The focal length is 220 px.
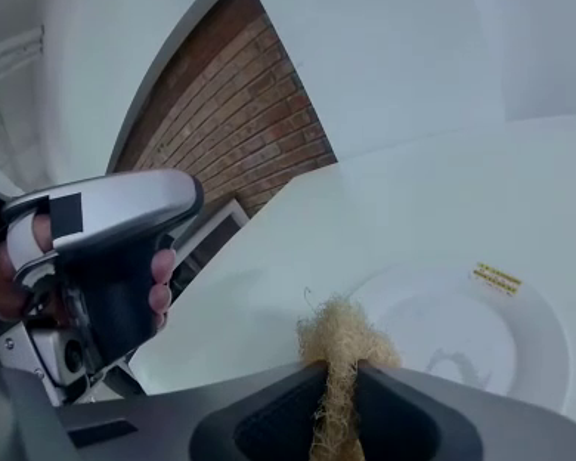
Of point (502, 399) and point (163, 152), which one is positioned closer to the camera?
point (502, 399)

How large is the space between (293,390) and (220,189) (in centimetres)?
122.9

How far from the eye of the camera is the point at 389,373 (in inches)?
3.04

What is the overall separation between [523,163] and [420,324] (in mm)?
265

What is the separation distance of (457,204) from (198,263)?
79.86 inches

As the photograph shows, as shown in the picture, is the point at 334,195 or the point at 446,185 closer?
the point at 446,185

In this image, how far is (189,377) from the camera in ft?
0.711

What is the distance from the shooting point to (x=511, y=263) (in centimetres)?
11.3

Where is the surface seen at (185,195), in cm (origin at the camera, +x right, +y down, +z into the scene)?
(-5.2, -1.8, 11.3)

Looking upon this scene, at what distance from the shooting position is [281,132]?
0.815 metres

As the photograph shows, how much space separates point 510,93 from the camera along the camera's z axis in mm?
258

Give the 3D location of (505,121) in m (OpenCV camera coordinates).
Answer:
(0.407, -0.231, 0.290)

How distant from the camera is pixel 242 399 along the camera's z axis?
66mm

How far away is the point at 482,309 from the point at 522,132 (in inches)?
14.57

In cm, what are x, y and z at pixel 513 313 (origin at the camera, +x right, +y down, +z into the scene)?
(13.5, 5.0, 8.7)

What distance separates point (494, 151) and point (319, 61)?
398mm

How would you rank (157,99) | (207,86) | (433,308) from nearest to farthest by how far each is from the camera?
(433,308), (207,86), (157,99)

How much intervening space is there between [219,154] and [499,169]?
3.512 feet

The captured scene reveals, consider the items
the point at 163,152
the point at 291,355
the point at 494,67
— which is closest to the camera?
the point at 291,355

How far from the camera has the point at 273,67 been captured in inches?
26.46

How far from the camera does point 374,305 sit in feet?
0.529

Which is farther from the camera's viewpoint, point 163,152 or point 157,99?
point 163,152

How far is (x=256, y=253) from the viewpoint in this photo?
365 millimetres
